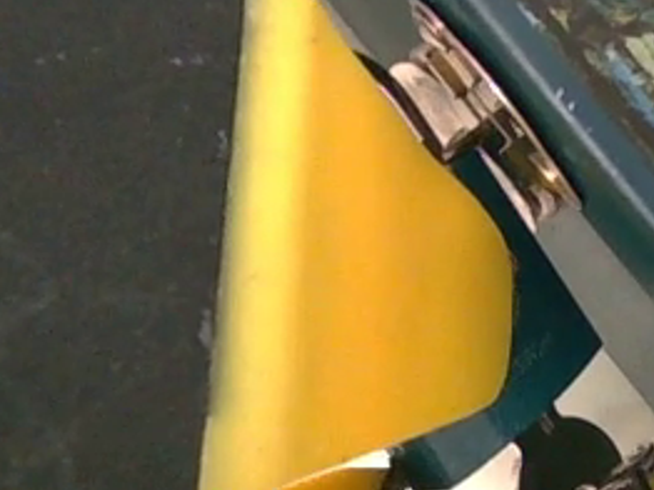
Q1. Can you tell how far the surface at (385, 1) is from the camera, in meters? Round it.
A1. About 0.10 meters from the camera.

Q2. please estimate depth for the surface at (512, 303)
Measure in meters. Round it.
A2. Depth: 0.09 meters.

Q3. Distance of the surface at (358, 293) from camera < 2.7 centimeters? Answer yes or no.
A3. no

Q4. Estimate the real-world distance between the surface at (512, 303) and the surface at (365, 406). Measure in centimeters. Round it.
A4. The distance is about 3 centimeters.

